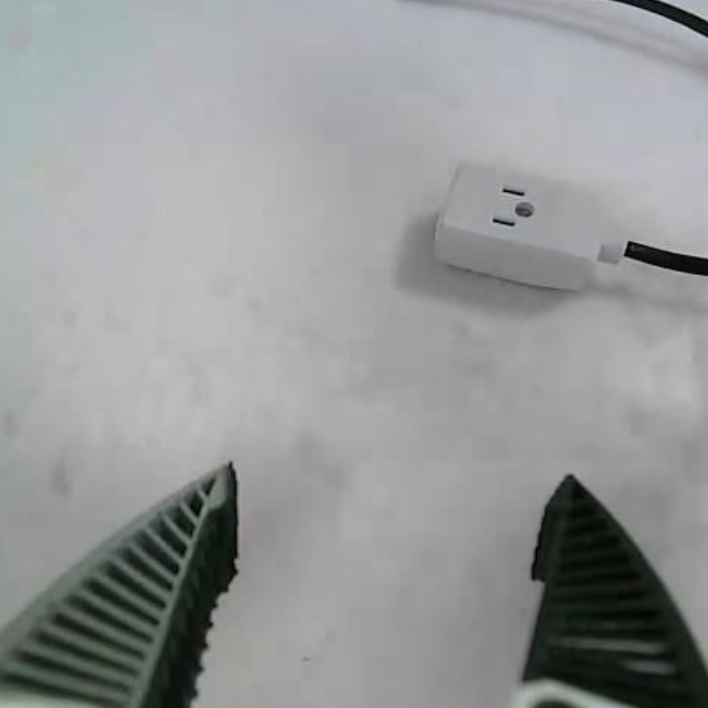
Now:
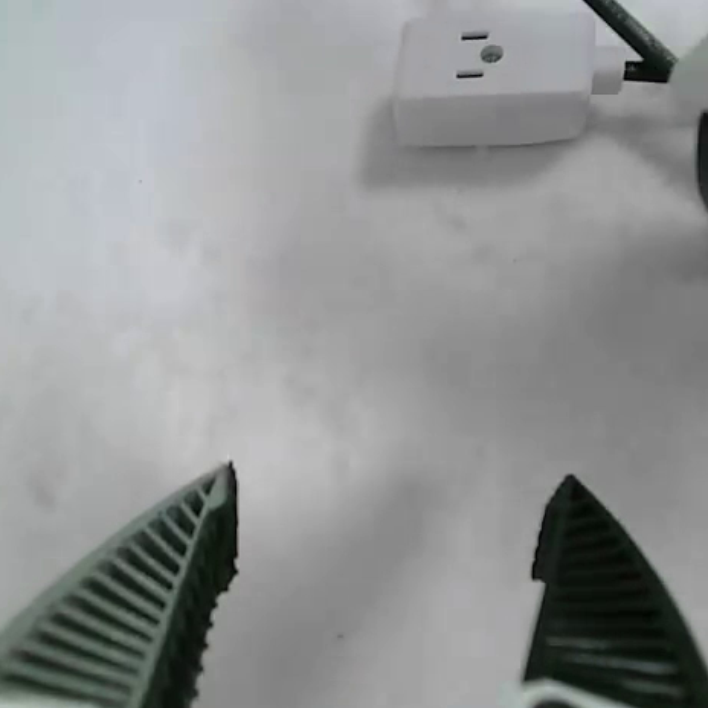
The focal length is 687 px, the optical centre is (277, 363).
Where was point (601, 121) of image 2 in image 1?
[598, 282]
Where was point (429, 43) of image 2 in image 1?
[477, 186]
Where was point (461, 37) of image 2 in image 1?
[502, 189]
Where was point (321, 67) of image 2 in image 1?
[378, 175]
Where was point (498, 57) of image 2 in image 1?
[529, 213]
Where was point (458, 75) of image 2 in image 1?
[494, 219]
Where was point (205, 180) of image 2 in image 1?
[260, 243]
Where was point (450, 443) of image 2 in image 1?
[428, 516]
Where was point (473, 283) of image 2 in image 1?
[471, 387]
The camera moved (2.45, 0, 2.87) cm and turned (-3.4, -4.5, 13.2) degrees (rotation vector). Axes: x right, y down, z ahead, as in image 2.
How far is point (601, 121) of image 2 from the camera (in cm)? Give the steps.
Same point in image 1: (598, 282)
Lens distortion: small
With the camera's turn undone = (598, 282) rotated by (3.4, 4.5, -13.2) degrees = (637, 155)
Disparity in x = 637 − 601 = 36 px
Pixels from centre = 637 − 277 = 360 px
Depth = (focal length × move right − pixels from centre × move ahead) ÷ disparity = (687 × 2.45 − 360 × 2.87) ÷ 36 = (1683.15 − 1033.2) ÷ 36 = 649.95 ÷ 36 = 18.1 cm
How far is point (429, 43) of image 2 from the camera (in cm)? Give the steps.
Same point in image 1: (477, 186)
Lens distortion: small
With the camera's turn undone = (477, 186) rotated by (3.4, 4.5, -13.2) degrees = (488, 88)
Disparity in x = 488 − 429 = 59 px
Pixels from centre = 488 − 277 = 211 px
Depth = (focal length × move right − pixels from centre × move ahead) ÷ disparity = (687 × 2.45 − 211 × 2.87) ÷ 59 = (1683.15 − 605.57) ÷ 59 = 1077.58 ÷ 59 = 18.3 cm
